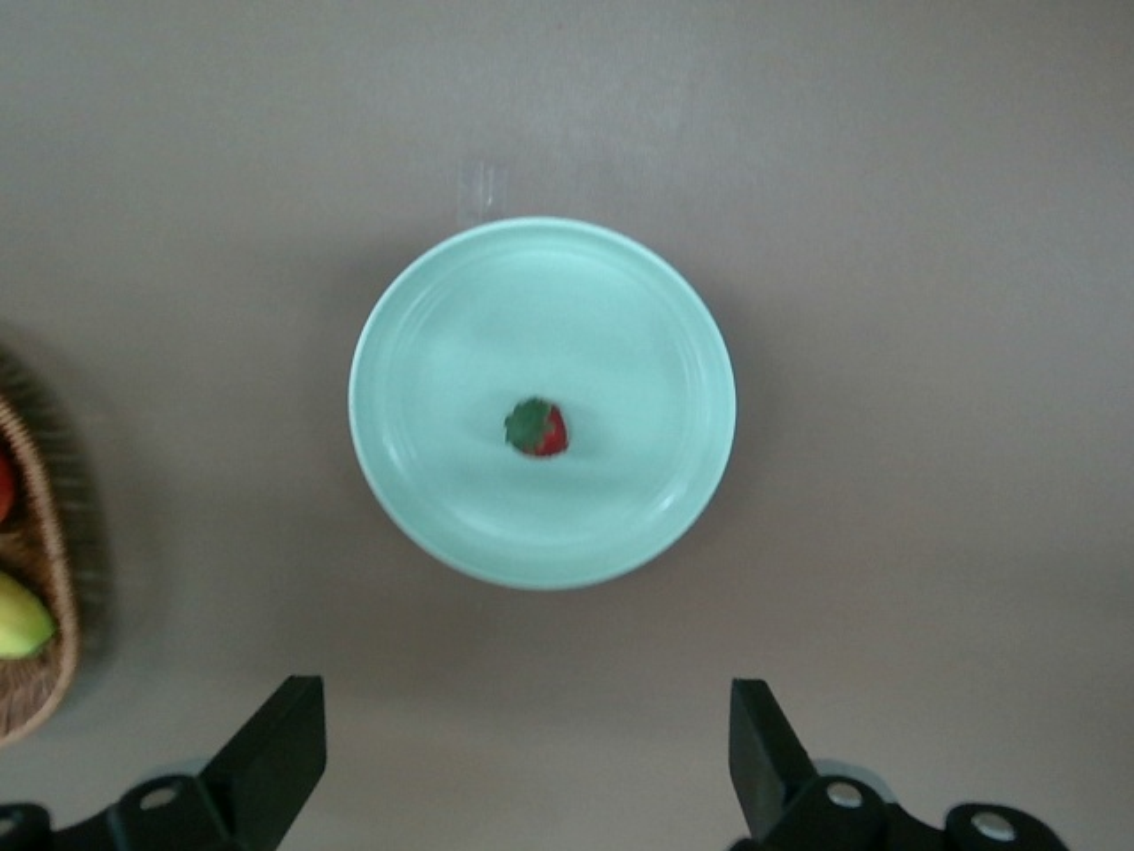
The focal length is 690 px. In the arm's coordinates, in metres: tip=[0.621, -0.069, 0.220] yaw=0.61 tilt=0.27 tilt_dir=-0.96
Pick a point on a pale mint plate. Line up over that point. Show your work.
Pale mint plate: at (560, 311)
Going straight down, the gripper lands at: (551, 417)
Offset right in the picture ≈ 0.005 m
Offset up in the picture ≈ 0.051 m
Picture right, in the arm's axes = (cos(yaw), sin(yaw)) = (cos(0.61), sin(0.61)) = (0.820, 0.573)
Picture up, in the arm's axes = (-sin(yaw), cos(yaw)) = (-0.573, 0.820)
Move = offset right × picture right + offset up × picture up = 0.005 × (0.820, 0.573) + 0.051 × (-0.573, 0.820) = (-0.025, 0.045) m
New position = tip + move = (0.621, -0.069) + (-0.025, 0.045) = (0.596, -0.024) m
Distance to move = √((-0.025)² + 0.045²) = 0.051 m
Lined up to begin with (within 0.02 m)? 0.051 ≥ 0.02, so no
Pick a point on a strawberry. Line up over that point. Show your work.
Strawberry: at (534, 429)
Going straight down, the gripper lands at: (551, 417)
Offset right in the picture ≈ -0.009 m
Offset up in the picture ≈ -0.005 m
Picture right, in the arm's axes = (cos(yaw), sin(yaw)) = (cos(0.61), sin(0.61)) = (0.820, 0.573)
Picture up, in the arm's axes = (-sin(yaw), cos(yaw)) = (-0.573, 0.820)
Move = offset right × picture right + offset up × picture up = -0.009 × (0.820, 0.573) + (-0.005) × (-0.573, 0.820) = (-0.005, -0.009) m
New position = tip + move = (0.621, -0.069) + (-0.005, -0.009) = (0.616, -0.078) m
Distance to move = √((-0.005)² + (-0.009)²) = 0.010 m
Lined up to begin with (within 0.02 m)? 0.010 < 0.02, so yes
